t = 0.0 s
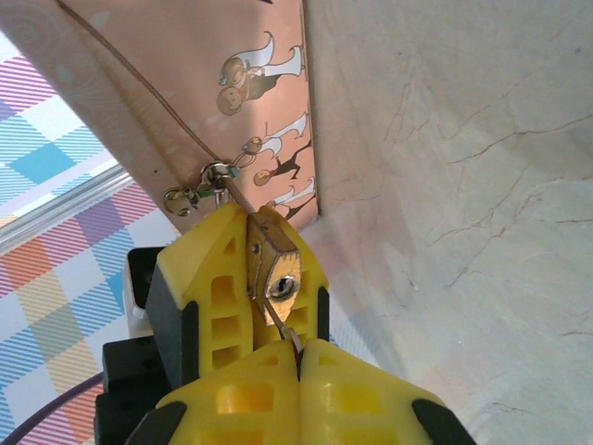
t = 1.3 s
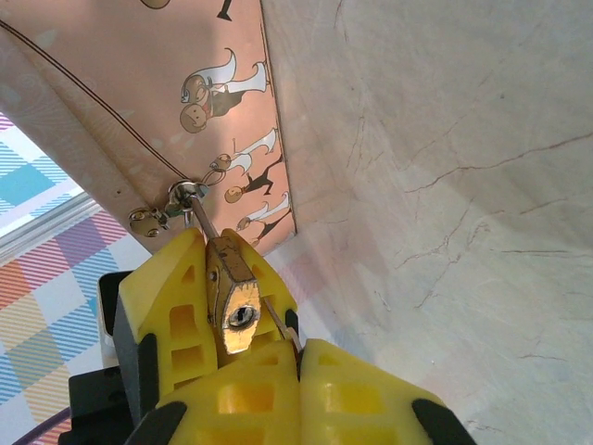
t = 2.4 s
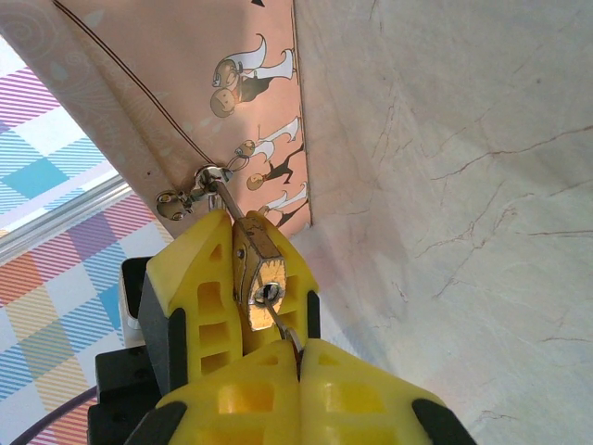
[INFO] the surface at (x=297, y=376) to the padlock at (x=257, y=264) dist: 4.5 cm.
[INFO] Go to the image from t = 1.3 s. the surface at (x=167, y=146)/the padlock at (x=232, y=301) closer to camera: The padlock at (x=232, y=301).
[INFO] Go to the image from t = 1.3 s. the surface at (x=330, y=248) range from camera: 22.1 cm.
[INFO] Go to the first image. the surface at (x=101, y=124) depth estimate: 12.4 cm.
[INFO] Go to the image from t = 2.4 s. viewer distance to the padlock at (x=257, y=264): 11.2 cm.
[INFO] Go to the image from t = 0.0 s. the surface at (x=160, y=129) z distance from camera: 13.7 cm.
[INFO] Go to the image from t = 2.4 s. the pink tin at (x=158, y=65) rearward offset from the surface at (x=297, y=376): 5.0 cm.
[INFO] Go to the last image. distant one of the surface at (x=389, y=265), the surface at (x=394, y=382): The surface at (x=389, y=265).
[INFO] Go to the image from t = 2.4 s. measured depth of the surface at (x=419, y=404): 6.2 cm.
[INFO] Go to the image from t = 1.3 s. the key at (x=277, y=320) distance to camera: 13.6 cm.
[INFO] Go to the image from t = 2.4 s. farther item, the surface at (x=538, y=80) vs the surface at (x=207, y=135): The surface at (x=207, y=135).
